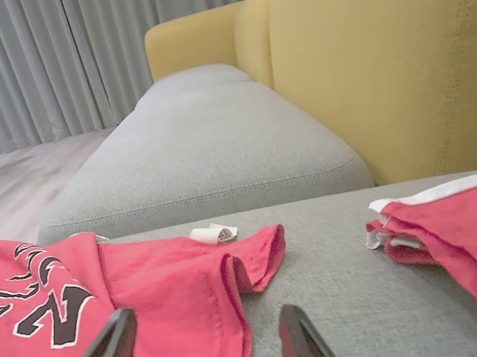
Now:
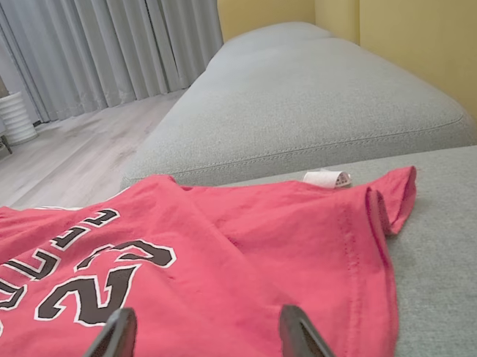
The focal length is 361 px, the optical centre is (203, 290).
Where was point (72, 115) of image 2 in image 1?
[3, 152]
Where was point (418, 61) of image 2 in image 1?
[319, 105]
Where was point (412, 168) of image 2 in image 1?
[278, 226]
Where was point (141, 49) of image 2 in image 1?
[73, 87]
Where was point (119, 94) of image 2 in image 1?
[52, 131]
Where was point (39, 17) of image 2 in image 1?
out of view
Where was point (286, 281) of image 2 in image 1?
[157, 346]
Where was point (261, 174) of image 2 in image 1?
[175, 218]
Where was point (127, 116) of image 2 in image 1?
[61, 153]
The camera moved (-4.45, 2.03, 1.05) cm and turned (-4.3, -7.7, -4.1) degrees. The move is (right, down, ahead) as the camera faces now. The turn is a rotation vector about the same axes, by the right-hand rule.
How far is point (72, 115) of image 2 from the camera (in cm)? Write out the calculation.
Match in image 1: (3, 152)
Lens distortion: small
With the camera's turn undone = (3, 152) rotated by (4.3, 7.7, 4.1) degrees = (68, 118)
Parallax in x = 68 - 72 = -4 px, too small to triangulate
Estimated depth ≈ 364.0 cm
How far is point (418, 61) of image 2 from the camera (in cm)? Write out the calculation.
Match in image 1: (319, 105)
Lens distortion: too large to triangulate
Estimated depth ≈ 75.1 cm
